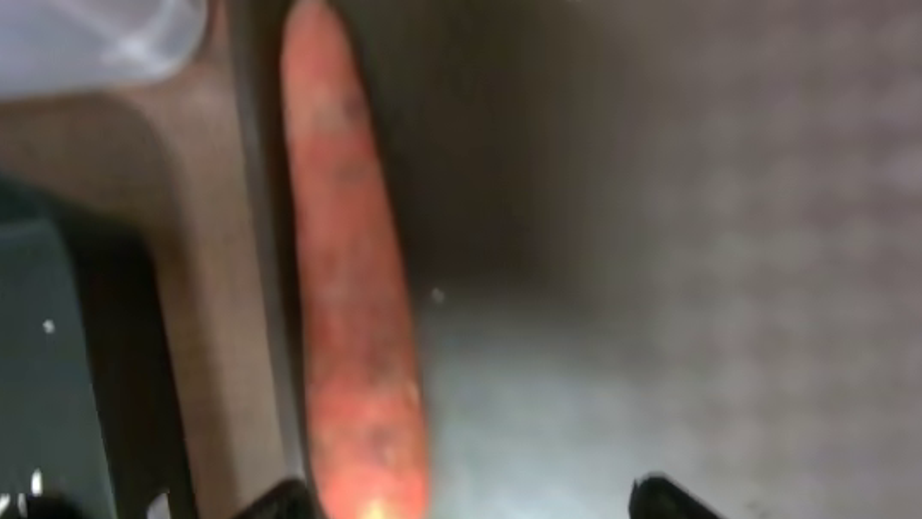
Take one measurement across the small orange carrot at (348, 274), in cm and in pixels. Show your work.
True size ≈ 2.5 cm
Edges: (299, 278), (403, 270)
Size in the image = √((403 − 299)² + (278 − 270)²) = 104 px
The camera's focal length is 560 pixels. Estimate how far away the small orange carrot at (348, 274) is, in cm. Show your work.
Depth = focal length × true size ÷ size in the image = 560 × 2.5 ÷ 104 = 13.5 cm
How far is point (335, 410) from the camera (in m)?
0.13
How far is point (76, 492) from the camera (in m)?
0.15
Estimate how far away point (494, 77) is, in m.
0.14
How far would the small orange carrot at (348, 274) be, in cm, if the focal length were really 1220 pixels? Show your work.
Depth = focal length × true size ÷ size in the image = 1220 × 2.5 ÷ 104 = 29.3 cm
